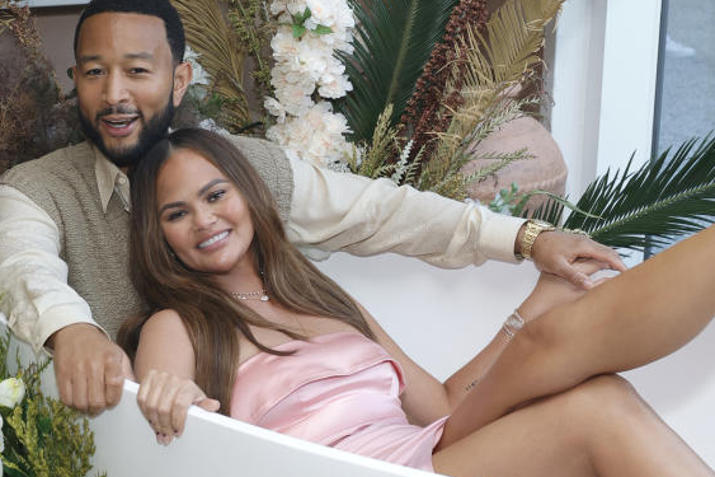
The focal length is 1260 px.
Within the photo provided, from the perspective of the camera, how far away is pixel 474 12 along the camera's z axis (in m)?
3.15

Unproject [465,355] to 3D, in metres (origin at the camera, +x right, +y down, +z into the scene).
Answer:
(0.23, 0.25, 2.75)

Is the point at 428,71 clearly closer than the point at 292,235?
No

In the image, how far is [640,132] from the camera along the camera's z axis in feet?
12.2

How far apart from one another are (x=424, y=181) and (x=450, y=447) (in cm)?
94

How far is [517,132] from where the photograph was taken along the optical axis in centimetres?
320

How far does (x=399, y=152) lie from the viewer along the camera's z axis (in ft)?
10.6

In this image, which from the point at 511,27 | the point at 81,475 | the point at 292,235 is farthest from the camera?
the point at 511,27

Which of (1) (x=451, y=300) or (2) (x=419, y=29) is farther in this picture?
(2) (x=419, y=29)

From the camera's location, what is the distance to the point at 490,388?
2136 mm

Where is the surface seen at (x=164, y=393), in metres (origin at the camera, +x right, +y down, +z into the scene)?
(-0.29, 0.23, 1.89)

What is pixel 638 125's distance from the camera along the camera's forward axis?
12.2 ft

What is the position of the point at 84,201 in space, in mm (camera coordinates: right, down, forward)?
(-522, -71, 2397)

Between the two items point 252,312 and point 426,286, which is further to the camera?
point 426,286

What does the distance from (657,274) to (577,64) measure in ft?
6.28

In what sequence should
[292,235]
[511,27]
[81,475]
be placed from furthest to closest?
[511,27] > [292,235] > [81,475]

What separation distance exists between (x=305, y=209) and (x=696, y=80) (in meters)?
1.60

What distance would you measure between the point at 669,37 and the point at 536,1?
72 cm

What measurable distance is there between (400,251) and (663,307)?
835 mm

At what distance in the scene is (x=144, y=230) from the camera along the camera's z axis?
228 centimetres

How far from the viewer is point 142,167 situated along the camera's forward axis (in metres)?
2.30

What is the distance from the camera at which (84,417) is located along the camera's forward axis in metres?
2.01

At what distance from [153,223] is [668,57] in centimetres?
196
